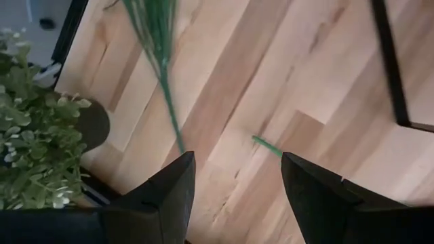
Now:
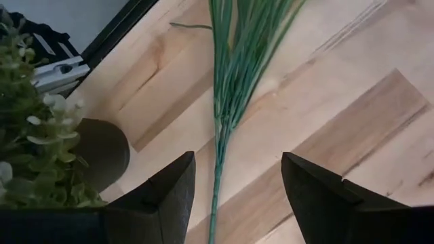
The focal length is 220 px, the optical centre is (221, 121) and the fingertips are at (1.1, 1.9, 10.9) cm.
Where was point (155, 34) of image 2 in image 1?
[96, 21]
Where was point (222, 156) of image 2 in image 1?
[167, 87]
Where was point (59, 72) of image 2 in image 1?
[38, 73]
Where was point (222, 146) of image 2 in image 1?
[164, 82]
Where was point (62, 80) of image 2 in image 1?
[45, 79]
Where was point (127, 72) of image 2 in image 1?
[87, 56]
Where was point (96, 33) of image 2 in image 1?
[56, 39]
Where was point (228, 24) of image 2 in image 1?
out of view
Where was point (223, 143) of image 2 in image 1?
[164, 79]
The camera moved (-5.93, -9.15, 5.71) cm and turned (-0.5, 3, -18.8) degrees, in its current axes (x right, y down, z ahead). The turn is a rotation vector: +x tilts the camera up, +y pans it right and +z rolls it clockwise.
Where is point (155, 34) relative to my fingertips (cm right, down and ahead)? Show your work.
In image 1: (96, 21)
Lens distortion: small
With the camera's turn undone = (96, 21) rotated by (0.5, -3, 18.8) degrees = (121, -22)
Shift in y = -22 − 34 = -56 px
Pixels from centre = -22 − 121 = -143 px
Depth = (focal length × move down − pixels from centre × move ahead) ÷ shift = (220 × (-9.15) − (-143) × 5.71) ÷ (-56) = (-2013 − (-816.53)) ÷ (-56) = -1196.47 ÷ (-56) = 21.4 cm
Right of the camera = (x − centre x) × depth ÷ focal length = (155 − 221) × 21.4 ÷ 220 = -6.4 cm
Down from the camera = (y − centre y) × depth ÷ focal length = (34 − 121) × 21.4 ÷ 220 = -8.5 cm
From the fingertips = (right, down, depth) − fingertips = (-6.4, -8.5, 21.4) − (1.1, 1.9, 10.9) = (-7.5, -10.4, 10.5) cm
Between the fingers? no
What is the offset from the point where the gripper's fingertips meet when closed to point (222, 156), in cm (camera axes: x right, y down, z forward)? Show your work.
In image 1: (167, 87)
Lens distortion: small
With the camera's turn undone = (167, 87) rotated by (0.5, -3, 18.8) degrees = (169, 67)
Shift in y = 67 − 156 = -89 px
Pixels from centre = 67 − 121 = -54 px
Depth = (focal length × move down − pixels from centre × move ahead) ÷ shift = (220 × (-9.15) − (-54) × 5.71) ÷ (-89) = (-2013 − (-308.34)) ÷ (-89) = -1704.66 ÷ (-89) = 19.2 cm
Right of the camera = (x − centre x) × depth ÷ focal length = (222 − 221) × 19.2 ÷ 220 = 0.1 cm
Down from the camera = (y − centre y) × depth ÷ focal length = (156 − 121) × 19.2 ÷ 220 = 3.1 cm
From the fingertips = (right, down, depth) − fingertips = (0.1, 3.1, 19.2) − (1.1, 1.9, 10.9) = (-1.0, 1.2, 8.3) cm
Between the fingers? no
